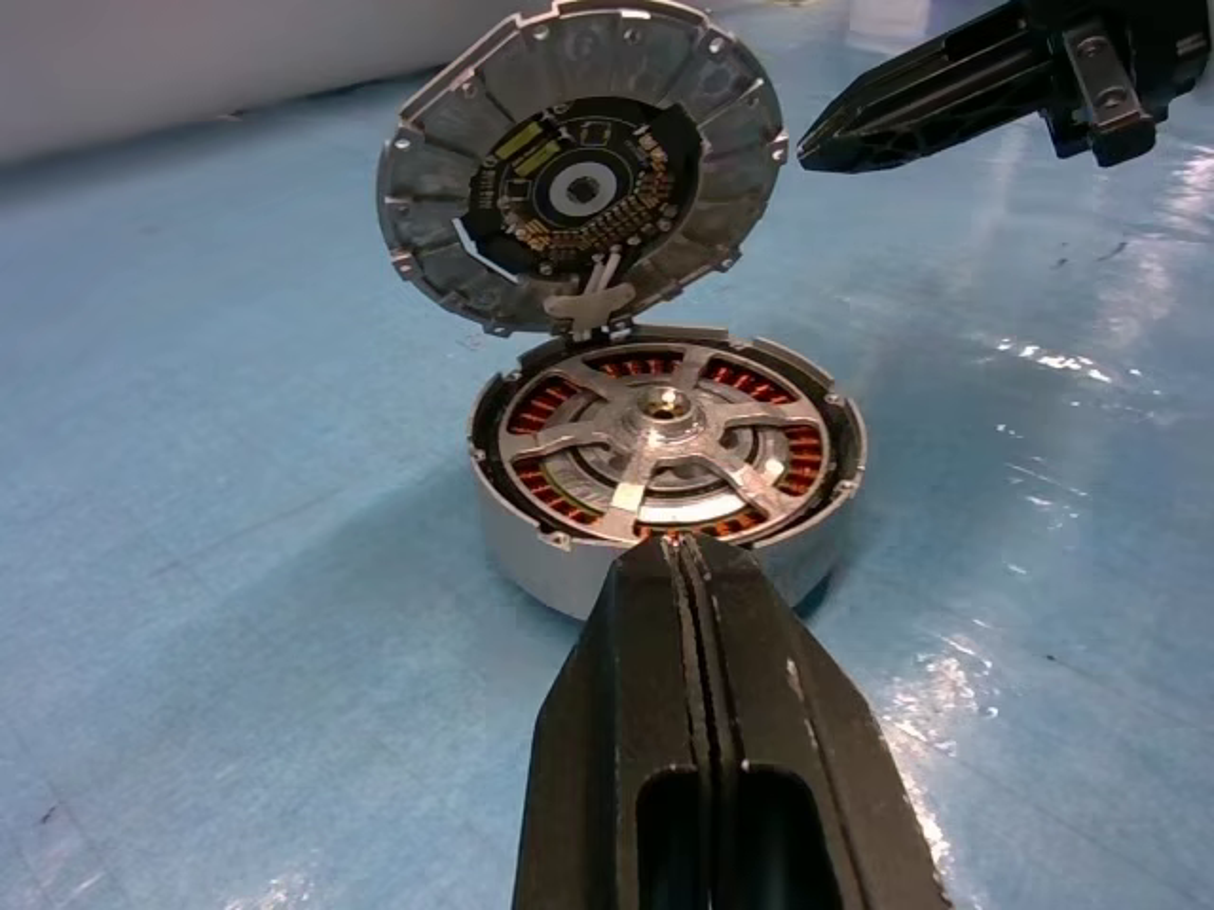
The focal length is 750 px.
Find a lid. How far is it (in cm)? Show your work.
Position in the image: (583, 169)
Edge pixels: (394, 265), (759, 66)
Apparent size = sqrt((759 - 394)**2 + (265 - 66)**2) = 416 px
Physical size ~ 8.3 cm
Depth = focal length * physical size / apparent size = 750 * 8.3 / 416 = 15.0 cm
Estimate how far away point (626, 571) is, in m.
0.087
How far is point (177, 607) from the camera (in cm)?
17.3
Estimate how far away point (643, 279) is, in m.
0.186
